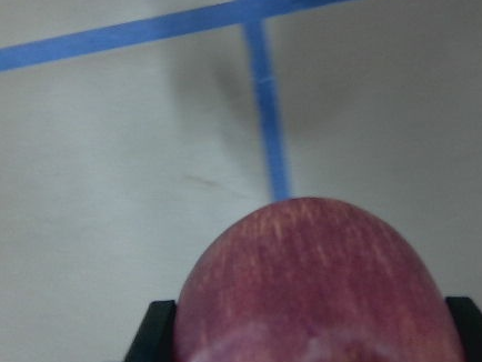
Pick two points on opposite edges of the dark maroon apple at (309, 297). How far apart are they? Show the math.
Physical span: about 7.0 cm
Edges: (180, 297), (441, 297)
Span in pixels = 441 - 180 = 261 px
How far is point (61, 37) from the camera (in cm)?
23.6
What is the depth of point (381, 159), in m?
0.26
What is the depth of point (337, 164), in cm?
26.2
